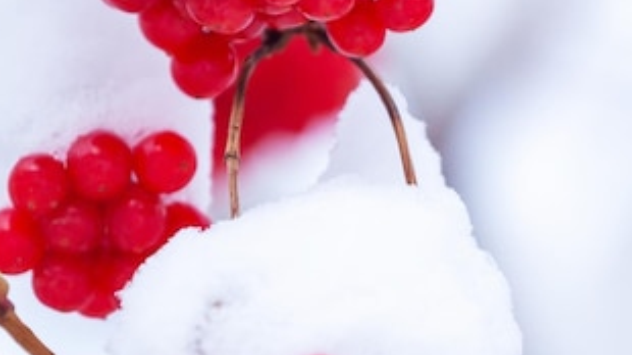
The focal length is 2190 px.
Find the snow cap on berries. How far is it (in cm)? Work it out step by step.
Pixel: (333, 309)
Endpoints: (125, 305), (512, 317)
Size in the image = sqrt((512 - 125)**2 + (317 - 305)**2) = 387 px
Real size ~ 4.5 cm
Distance = focal length * real size / size in the image = 2190 * 4.5 / 387 = 25.5 cm
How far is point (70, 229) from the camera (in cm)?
29.6
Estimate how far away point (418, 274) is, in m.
0.257
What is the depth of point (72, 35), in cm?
31.3
